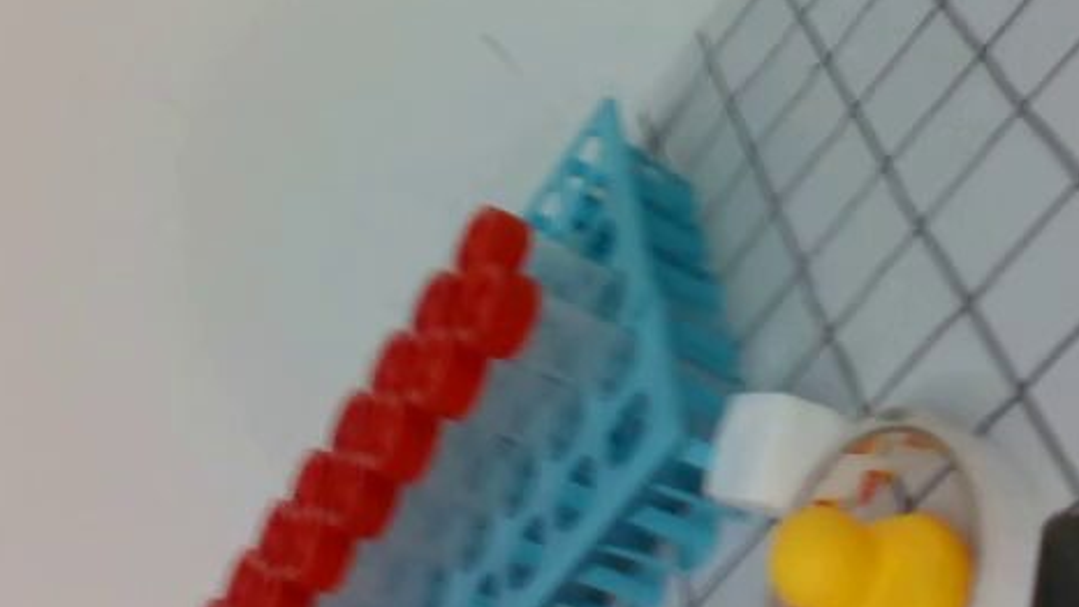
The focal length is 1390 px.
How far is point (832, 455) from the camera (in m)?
0.404
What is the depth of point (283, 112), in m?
0.635
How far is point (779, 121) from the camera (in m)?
0.545
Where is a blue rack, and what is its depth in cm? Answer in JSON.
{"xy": [612, 513], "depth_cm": 43.9}
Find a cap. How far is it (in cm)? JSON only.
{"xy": [498, 239], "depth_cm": 46.8}
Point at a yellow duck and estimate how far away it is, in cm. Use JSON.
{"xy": [890, 580], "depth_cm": 35.1}
